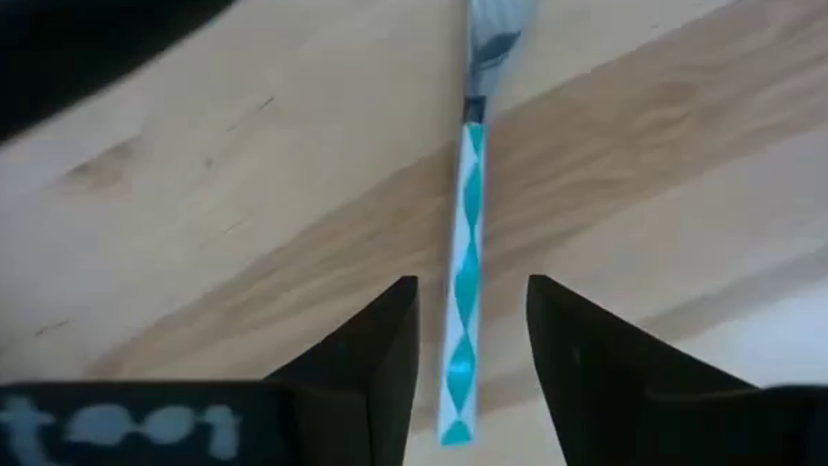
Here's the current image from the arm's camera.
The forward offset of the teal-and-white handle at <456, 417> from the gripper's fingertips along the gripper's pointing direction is 0.035 meters.
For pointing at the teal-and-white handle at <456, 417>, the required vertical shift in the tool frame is down.
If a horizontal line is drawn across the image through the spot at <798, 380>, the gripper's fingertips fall above it.
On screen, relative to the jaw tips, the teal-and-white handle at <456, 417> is lower.
